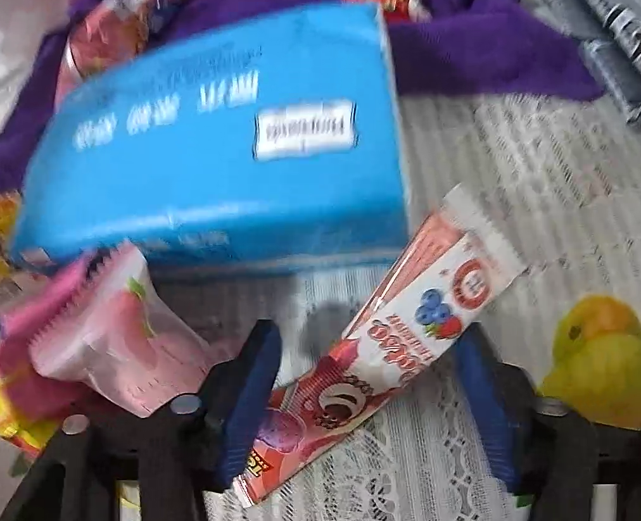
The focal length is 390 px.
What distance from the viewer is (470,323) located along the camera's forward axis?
4.18 inches

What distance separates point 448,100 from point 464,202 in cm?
8.1

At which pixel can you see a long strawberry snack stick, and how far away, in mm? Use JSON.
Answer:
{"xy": [411, 306], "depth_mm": 103}

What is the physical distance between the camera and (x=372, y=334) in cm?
10.4

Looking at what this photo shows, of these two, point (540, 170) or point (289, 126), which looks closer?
point (289, 126)

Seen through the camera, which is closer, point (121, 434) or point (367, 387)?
point (121, 434)

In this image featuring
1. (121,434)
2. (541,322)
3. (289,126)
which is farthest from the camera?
(541,322)

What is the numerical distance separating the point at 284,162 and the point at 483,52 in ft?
0.349

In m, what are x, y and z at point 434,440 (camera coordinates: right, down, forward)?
(0.035, 0.060, 0.114)

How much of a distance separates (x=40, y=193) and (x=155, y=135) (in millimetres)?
61

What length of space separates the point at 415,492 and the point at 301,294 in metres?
0.081

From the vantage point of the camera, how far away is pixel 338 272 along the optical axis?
0.144 meters

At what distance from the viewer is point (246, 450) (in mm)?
85

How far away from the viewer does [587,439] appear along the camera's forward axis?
0.193 ft

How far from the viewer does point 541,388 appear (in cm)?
11.0

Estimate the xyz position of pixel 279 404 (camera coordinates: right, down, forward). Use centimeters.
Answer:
(-1.2, 4.1, 10.7)

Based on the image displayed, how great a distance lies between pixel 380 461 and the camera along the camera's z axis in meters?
0.116

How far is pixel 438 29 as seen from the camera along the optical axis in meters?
0.132
